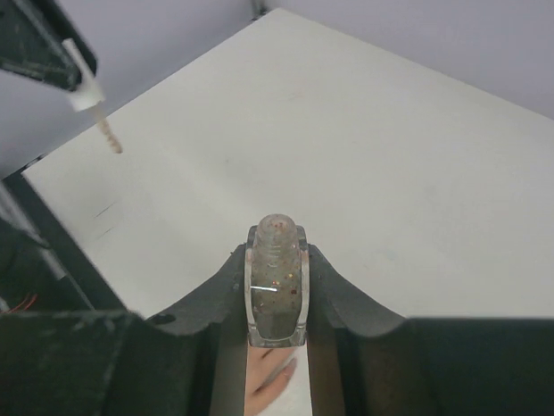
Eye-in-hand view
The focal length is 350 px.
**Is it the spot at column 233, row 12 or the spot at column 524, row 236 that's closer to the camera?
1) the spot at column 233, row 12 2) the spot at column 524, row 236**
2

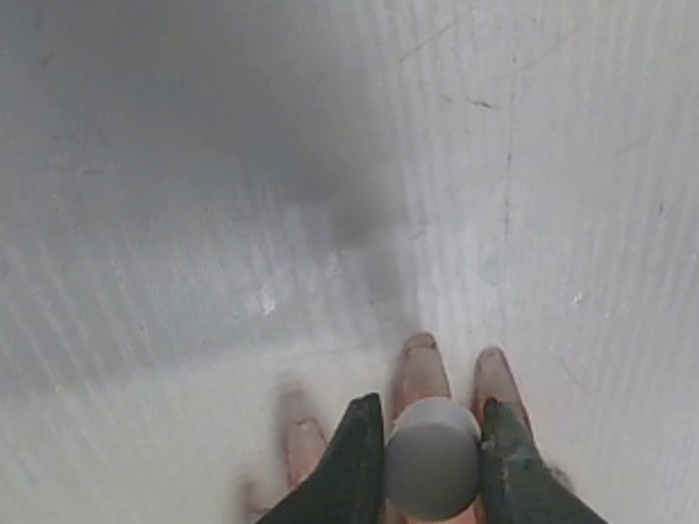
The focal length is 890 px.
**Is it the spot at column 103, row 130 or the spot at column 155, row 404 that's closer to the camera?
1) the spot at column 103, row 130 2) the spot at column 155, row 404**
1

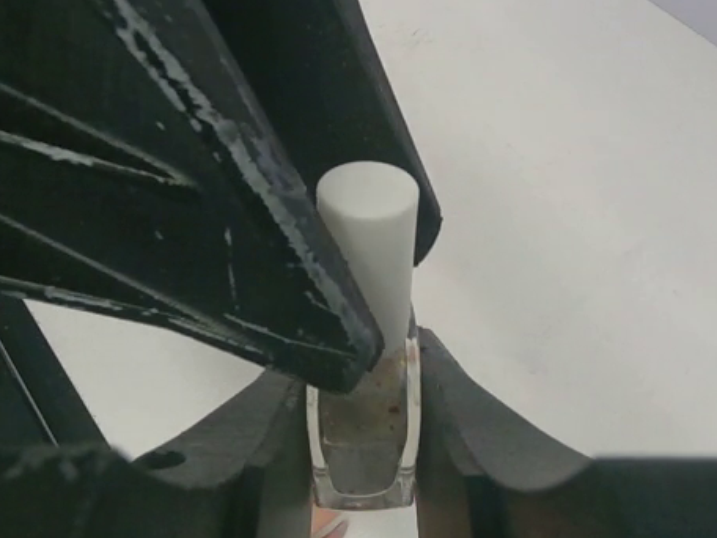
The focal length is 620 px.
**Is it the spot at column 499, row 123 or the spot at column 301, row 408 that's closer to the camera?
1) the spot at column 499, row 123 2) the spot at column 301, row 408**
2

